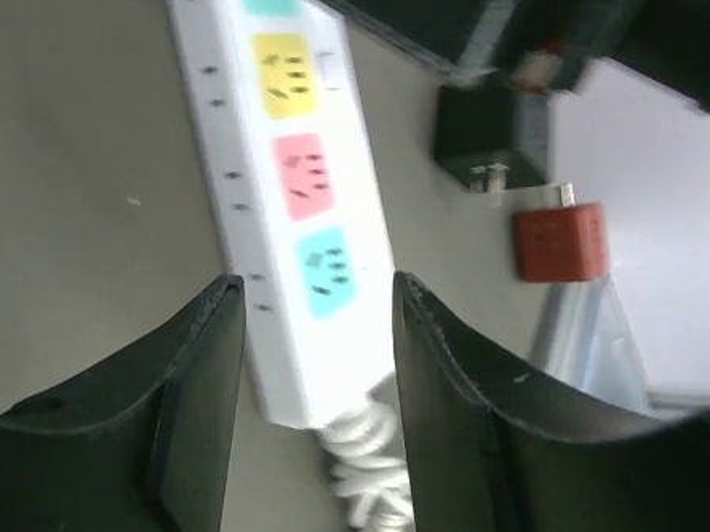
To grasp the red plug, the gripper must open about 68 millimeters.
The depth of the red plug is 463 millimeters.
